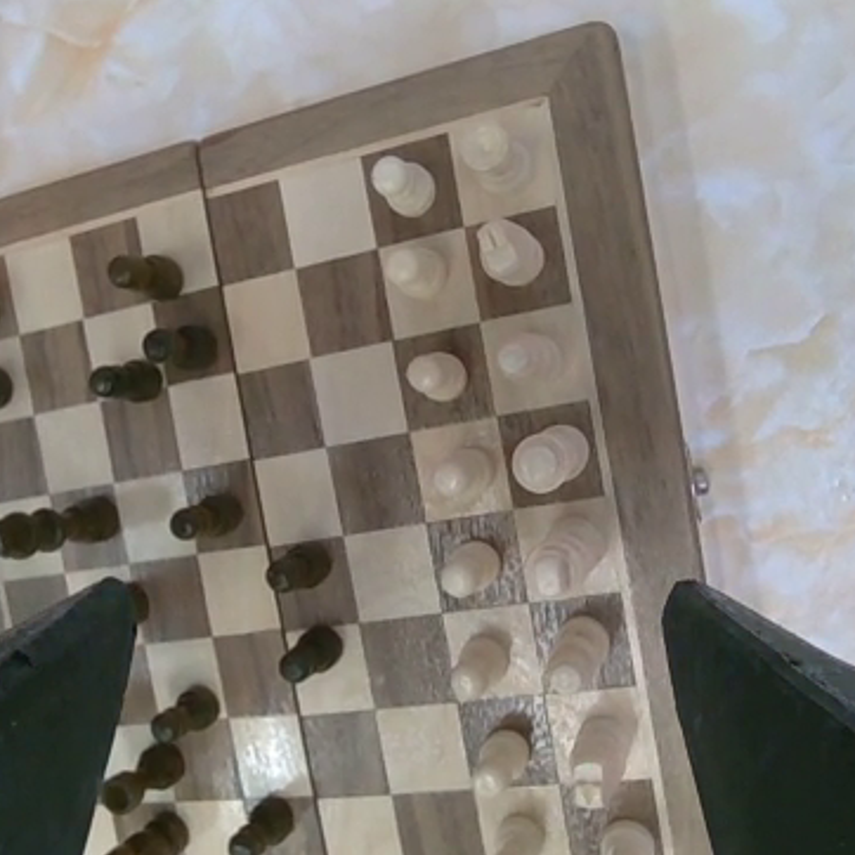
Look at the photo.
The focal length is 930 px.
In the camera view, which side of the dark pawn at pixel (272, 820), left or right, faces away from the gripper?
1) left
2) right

1

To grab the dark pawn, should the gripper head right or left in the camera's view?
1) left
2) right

1

